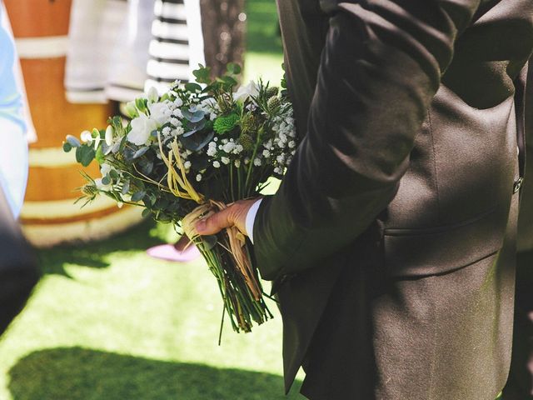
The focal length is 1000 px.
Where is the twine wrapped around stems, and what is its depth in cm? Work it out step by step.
Position in the image: (204, 212)
Edge pixels: (157, 136), (261, 296)
Apparent size = √((261 − 157)² + (296 − 136)²) = 191 px
Physical size ≈ 28.2 cm
Distance = focal length × physical size / apparent size = 1000 × 28.2 / 191 = 147.6 cm
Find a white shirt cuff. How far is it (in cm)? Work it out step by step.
Position in the image: (251, 218)
Edge pixels: (250, 241), (260, 198)
Apparent size = √((260 − 250)² + (241 − 198)²) = 44 px
Physical size ≈ 6.1 cm
Distance = focal length × physical size / apparent size = 1000 × 6.1 / 44 = 138.6 cm
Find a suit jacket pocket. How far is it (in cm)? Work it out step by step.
Position in the image: (443, 245)
Edge pixels: (384, 260), (505, 230)
Apparent size = √((505 − 384)² + (260 − 230)²) = 125 px
Physical size ≈ 16.8 cm
Distance = focal length × physical size / apparent size = 1000 × 16.8 / 125 = 134.4 cm
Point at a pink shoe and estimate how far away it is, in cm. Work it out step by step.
Position in the image: (174, 252)
Edge pixels: (146, 252), (199, 254)
Apparent size = √((199 − 146)² + (254 − 252)²) = 53 px
Physical size ≈ 15.1 cm
Distance = focal length × physical size / apparent size = 1000 × 15.1 / 53 = 284.9 cm
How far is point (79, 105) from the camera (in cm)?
270.1
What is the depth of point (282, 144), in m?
1.417
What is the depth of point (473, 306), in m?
1.401
